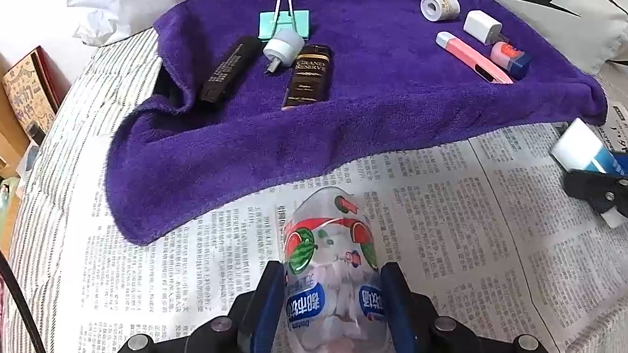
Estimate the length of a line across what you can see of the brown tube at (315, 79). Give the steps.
Actual size ≈ 2.7 cm
Edge pixels: (290, 73), (331, 84)
Size in the image = sqrt((331 - 290)^2 + (84 - 73)^2) = 42 px
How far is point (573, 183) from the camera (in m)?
0.14
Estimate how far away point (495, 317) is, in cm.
11.3
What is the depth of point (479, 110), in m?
0.15
